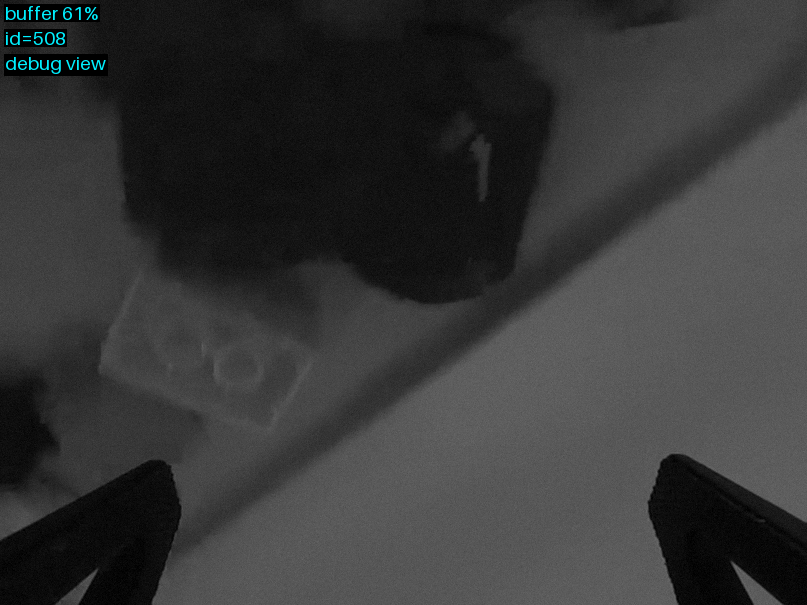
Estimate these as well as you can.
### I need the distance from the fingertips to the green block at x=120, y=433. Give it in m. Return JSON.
{"result_m": 0.094}

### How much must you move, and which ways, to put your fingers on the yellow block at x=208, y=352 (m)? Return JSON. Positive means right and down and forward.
{"right_m": -0.056, "down_m": -0.003, "forward_m": 0.044}

